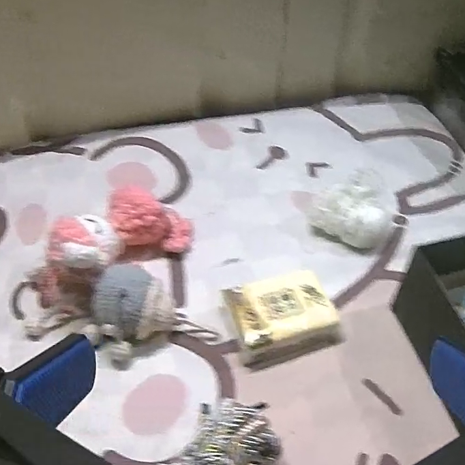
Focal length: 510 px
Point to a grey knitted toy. x=128, y=300
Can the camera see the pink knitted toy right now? Yes.
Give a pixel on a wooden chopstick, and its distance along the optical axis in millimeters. Not found.
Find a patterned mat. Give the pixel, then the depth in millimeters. x=251, y=160, 512 mm
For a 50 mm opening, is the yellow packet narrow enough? No.
